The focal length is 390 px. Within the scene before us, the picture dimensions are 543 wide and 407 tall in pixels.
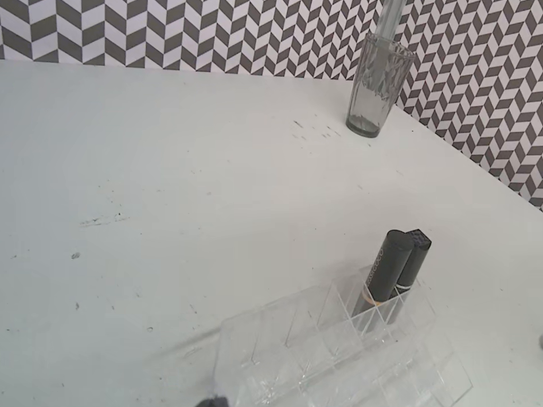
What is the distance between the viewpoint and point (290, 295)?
319mm

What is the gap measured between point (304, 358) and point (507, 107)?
613 mm

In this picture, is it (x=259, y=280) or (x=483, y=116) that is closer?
(x=259, y=280)

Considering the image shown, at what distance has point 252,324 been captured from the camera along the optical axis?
303 millimetres

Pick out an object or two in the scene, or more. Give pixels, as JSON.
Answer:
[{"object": "clear organizer", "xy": [330, 374]}]

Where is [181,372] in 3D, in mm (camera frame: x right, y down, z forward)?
(-53, 102, 277)

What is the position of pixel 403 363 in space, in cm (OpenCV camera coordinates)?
(10.7, 12.1, 30.0)

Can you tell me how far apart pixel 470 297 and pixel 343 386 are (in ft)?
0.596

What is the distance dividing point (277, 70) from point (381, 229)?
0.432 metres

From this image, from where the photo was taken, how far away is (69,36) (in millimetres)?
572

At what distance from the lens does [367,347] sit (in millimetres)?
307

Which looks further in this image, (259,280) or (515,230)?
(515,230)

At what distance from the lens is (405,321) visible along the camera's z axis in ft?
1.088

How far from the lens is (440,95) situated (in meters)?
0.749

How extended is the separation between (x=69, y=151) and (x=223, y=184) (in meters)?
0.147

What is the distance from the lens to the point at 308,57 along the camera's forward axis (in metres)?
0.769

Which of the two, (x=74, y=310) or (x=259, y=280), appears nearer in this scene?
(x=74, y=310)

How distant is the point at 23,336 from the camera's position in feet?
0.938
